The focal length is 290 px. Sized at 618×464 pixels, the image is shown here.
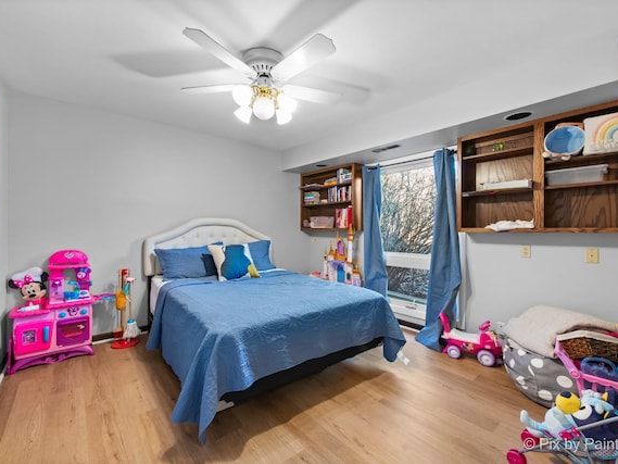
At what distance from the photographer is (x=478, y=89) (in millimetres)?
2305

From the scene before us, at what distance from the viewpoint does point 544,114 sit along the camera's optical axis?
2.27 metres

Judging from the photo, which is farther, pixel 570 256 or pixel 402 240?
pixel 402 240

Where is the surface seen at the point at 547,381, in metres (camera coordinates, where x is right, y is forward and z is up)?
(1.56, 1.94, -0.98)

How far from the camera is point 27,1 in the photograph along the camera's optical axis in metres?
1.50

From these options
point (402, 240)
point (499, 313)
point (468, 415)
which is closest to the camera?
point (468, 415)

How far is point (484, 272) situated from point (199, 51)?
10.0 feet

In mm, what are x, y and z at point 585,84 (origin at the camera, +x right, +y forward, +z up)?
(1727, 1859, 922)

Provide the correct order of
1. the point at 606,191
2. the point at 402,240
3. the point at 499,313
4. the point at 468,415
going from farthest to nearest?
the point at 402,240
the point at 499,313
the point at 606,191
the point at 468,415

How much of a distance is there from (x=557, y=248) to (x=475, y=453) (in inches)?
70.3

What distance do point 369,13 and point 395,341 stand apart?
7.59 feet

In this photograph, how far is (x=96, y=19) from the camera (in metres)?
1.61

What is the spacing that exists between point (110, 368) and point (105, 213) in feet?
4.98

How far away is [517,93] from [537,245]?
126 centimetres

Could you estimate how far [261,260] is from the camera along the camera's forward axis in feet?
11.8

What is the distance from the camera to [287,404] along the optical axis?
1.96m

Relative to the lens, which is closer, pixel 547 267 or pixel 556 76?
pixel 556 76

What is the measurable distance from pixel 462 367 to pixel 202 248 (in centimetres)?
281

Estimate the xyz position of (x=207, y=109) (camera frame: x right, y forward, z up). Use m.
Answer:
(-1.01, 2.85, 1.22)

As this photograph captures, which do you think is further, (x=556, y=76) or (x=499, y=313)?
(x=499, y=313)

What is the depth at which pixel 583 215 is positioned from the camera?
228 cm

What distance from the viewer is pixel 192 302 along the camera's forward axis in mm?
2130

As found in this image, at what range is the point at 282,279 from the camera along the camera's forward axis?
3017mm
